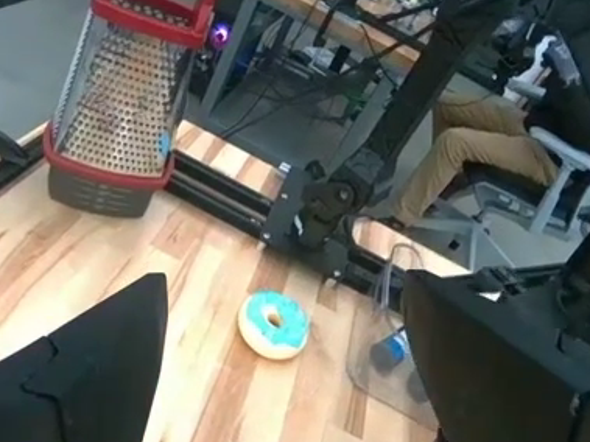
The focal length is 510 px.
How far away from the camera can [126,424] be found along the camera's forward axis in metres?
0.078

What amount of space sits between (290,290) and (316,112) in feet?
7.770

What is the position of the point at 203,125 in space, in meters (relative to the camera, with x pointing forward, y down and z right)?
(2.246, -0.434, -0.419)

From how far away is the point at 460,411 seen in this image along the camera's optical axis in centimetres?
8.9

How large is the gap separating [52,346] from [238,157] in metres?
0.776

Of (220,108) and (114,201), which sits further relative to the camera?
(220,108)

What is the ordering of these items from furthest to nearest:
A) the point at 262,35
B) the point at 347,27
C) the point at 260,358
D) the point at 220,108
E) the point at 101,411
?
the point at 262,35
the point at 220,108
the point at 347,27
the point at 260,358
the point at 101,411

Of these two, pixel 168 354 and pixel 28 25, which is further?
pixel 28 25

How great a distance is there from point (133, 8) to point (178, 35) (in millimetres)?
50

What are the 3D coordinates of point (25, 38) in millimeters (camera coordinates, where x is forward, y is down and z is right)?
(2400, -930, -1368)

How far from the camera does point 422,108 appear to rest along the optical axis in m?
0.569

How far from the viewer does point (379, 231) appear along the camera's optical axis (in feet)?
2.756

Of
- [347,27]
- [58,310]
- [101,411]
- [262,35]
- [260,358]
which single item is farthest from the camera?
[262,35]

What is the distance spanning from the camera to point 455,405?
0.090 metres

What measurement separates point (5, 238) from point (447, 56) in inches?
20.05

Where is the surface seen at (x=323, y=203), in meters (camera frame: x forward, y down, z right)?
(0.661, -0.024, 0.034)

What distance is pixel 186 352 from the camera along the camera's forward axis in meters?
0.524

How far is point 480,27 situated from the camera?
49.8 centimetres

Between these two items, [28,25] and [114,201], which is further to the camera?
[28,25]

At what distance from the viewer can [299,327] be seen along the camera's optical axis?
58.5 cm

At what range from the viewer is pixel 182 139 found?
2.642ft

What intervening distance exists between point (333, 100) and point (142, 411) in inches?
123.44

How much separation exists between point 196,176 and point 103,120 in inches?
8.36
